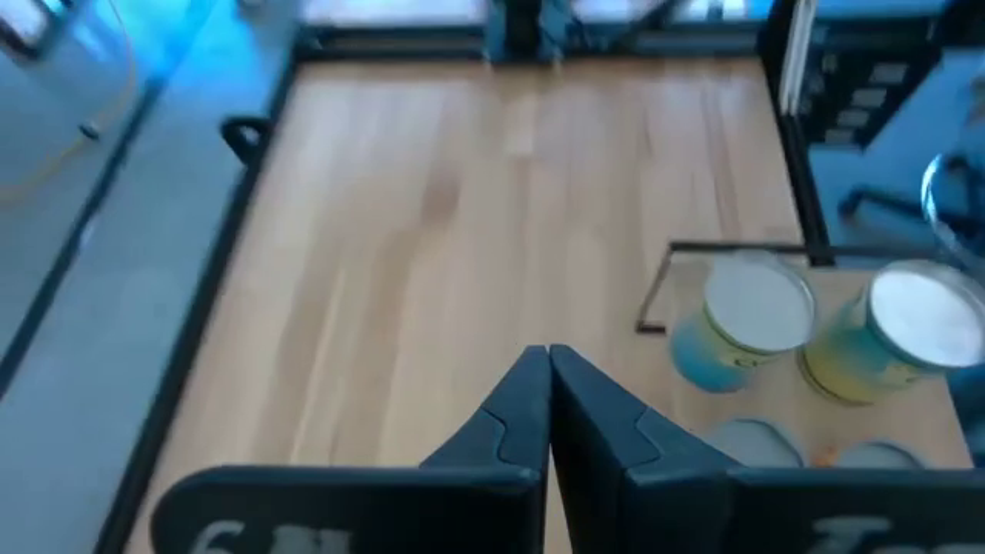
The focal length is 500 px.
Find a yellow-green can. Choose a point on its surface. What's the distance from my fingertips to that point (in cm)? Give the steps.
Where the fingertips would meet: at (542, 369), depth ≈ 11.0 cm
Yellow-green can: at (904, 336), depth ≈ 29.0 cm
Ahead = object depth - fingertip depth = 29.0 - 11.0 = 18.0 cm
Right of the fingertips ≈ 23.0 cm
Down from the fingertips ≈ 1.3 cm
Straight-line distance = √(ahead² + right² + down²) = √(18.0² + 23.0² + 1.3²) = 29.2 cm
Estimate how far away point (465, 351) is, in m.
0.566
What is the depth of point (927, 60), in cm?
73.4
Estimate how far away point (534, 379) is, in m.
0.086
